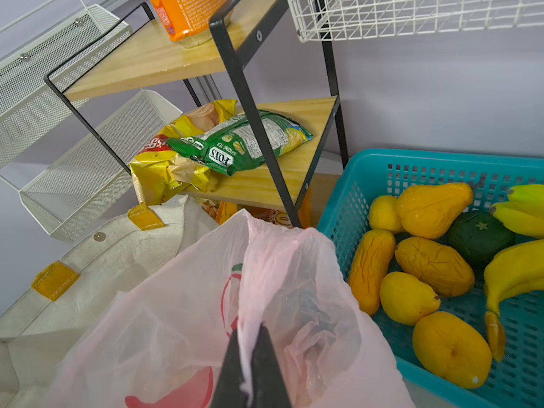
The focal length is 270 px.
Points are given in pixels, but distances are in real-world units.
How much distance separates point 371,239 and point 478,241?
11.7 centimetres

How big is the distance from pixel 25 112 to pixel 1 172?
0.635ft

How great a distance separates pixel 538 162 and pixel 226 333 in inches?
15.06

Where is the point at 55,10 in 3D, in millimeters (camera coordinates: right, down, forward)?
(-400, -335, 440)

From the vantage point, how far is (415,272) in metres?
0.36

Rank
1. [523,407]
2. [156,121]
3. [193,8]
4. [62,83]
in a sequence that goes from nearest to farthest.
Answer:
[193,8] < [523,407] < [62,83] < [156,121]

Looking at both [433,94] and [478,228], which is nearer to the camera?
[478,228]

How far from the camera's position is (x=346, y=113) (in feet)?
1.68

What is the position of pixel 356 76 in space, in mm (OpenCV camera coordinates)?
(138, -198, 448)

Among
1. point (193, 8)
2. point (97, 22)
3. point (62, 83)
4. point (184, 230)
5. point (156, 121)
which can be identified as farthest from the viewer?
point (156, 121)

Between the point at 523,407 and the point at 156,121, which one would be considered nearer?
the point at 523,407

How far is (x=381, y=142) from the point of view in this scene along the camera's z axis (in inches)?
20.15

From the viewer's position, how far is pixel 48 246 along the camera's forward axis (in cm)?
56.7

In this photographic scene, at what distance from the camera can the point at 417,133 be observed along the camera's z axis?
1.495 feet

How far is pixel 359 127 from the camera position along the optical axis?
519mm

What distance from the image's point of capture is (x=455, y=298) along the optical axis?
360 millimetres

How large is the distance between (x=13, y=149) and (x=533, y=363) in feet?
2.35

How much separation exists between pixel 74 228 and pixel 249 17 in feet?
1.53

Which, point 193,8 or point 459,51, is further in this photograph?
point 459,51

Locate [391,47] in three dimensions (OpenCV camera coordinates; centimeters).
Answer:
(16.7, -20.8, 38.6)

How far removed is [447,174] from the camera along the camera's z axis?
1.240ft

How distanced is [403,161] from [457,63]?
0.416 ft

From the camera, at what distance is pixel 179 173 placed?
0.33m
